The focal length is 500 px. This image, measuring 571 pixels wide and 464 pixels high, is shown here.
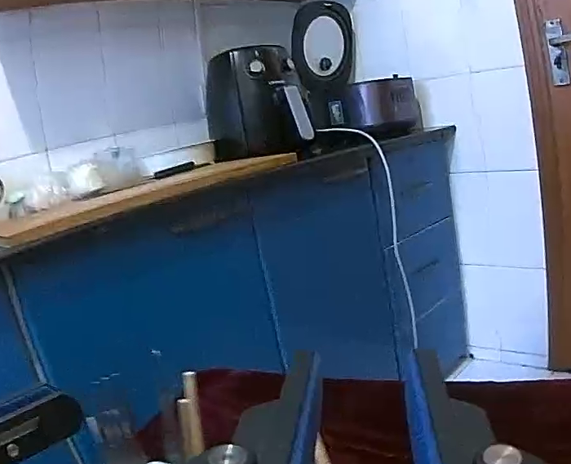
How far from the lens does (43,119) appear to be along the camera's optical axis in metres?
1.13

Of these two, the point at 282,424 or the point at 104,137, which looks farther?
the point at 104,137

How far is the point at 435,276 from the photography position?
1.42 metres

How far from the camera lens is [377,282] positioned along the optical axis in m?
1.23

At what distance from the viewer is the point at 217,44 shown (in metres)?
1.47

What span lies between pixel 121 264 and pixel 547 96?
111.6cm

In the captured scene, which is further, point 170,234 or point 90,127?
point 90,127

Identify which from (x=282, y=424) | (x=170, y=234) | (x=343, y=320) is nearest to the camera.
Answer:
(x=282, y=424)

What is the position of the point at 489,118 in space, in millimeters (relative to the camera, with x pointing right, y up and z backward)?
(581, 334, -1337)

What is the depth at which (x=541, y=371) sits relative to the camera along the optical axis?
55.26 inches

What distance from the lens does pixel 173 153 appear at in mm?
1106

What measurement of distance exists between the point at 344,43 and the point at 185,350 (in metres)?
1.13

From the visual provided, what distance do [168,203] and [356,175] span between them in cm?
50.6

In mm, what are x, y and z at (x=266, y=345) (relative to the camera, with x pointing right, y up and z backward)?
(-41, -224, -982)

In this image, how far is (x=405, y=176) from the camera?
130.2cm

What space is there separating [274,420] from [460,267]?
5.050 ft

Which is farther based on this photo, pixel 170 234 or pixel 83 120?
pixel 83 120

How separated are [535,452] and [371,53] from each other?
145.0cm

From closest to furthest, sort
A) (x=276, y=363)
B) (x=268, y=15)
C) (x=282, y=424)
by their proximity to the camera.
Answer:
(x=282, y=424)
(x=276, y=363)
(x=268, y=15)

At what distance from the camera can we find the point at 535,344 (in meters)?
1.42

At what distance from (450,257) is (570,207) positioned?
414mm

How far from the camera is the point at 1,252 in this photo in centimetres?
61.6

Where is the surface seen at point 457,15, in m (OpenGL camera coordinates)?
(0.486, 0.642, -1.310)
